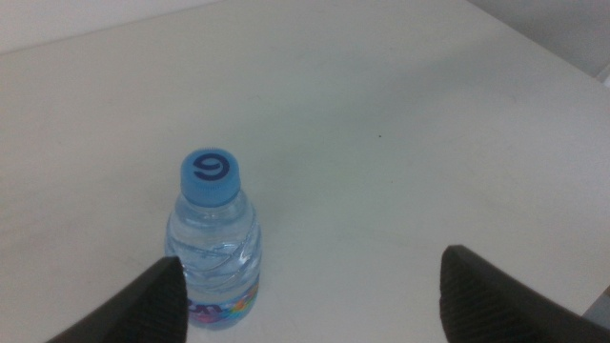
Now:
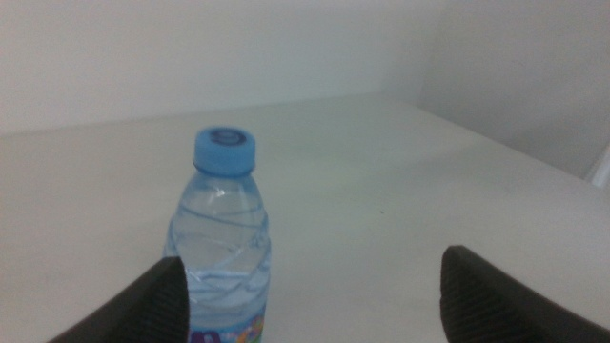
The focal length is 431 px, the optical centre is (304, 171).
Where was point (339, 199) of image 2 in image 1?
[338, 122]
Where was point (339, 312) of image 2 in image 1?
[332, 255]
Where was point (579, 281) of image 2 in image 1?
[562, 210]
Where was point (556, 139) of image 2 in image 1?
[579, 21]
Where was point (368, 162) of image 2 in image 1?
[371, 68]
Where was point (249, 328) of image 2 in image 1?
[245, 296]
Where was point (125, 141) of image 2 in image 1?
[116, 53]
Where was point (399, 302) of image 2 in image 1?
[387, 242]
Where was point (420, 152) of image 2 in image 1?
[428, 51]
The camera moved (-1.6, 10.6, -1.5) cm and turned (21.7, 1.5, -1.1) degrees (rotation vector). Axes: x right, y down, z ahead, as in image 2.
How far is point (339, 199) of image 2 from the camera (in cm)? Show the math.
In image 1: (338, 122)
Lens distortion: small
Corrected for the turn = (338, 122) rotated by (-21.7, -1.5, 1.1) degrees = (327, 289)
Disparity in y = 289 - 199 = 90 px
Pixels from centre = 289 - 171 = 118 px
Depth = (focal length * move down - pixels from centre * move ahead) / disparity = (431 * 10.6 - 118 * (-1.5)) / 90 = (4568.6 - (-177)) / 90 = 4745.6 / 90 = 52.7 cm
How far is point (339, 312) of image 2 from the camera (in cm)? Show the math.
In image 1: (332, 255)
Lens distortion: small
Corrected for the turn = (332, 255) rotated by (-21.7, -1.5, 1.1) degrees = (321, 448)
Disparity in y = 448 - 312 = 136 px
Pixels from centre = 448 - 171 = 277 px
Depth = (focal length * move down - pixels from centre * move ahead) / disparity = (431 * 10.6 - 277 * (-1.5)) / 136 = (4568.6 - (-415.5)) / 136 = 4984.1 / 136 = 36.6 cm
